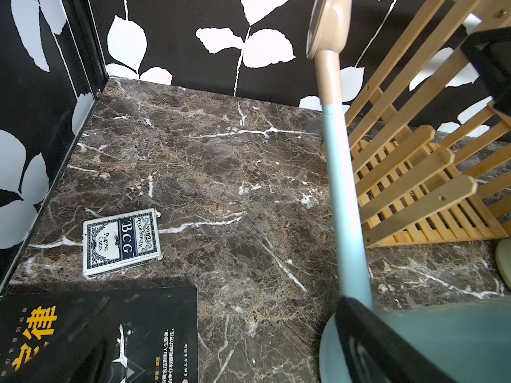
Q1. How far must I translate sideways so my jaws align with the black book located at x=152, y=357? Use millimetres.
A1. Left 76 mm.

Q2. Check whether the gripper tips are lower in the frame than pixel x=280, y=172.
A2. Yes.

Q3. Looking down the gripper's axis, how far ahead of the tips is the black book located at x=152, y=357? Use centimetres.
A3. Approximately 6.9 cm.

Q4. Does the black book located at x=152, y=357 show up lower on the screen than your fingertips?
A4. Yes.

